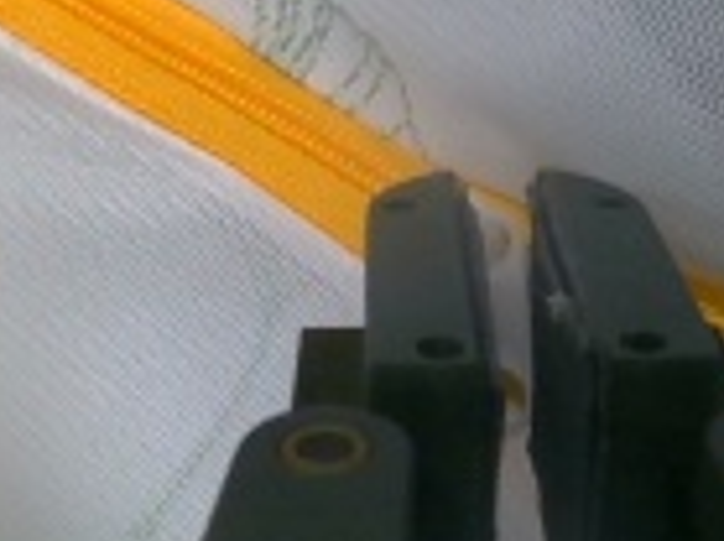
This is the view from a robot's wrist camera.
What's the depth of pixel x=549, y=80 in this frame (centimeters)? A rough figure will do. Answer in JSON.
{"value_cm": 11}

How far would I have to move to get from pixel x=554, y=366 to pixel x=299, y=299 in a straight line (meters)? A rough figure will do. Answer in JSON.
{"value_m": 0.05}

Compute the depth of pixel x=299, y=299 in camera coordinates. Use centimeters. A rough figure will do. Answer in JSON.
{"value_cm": 13}

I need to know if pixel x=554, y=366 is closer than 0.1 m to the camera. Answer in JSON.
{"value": true}

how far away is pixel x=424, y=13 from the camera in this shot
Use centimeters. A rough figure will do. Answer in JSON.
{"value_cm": 11}

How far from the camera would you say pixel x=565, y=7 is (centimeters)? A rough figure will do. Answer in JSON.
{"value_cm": 10}

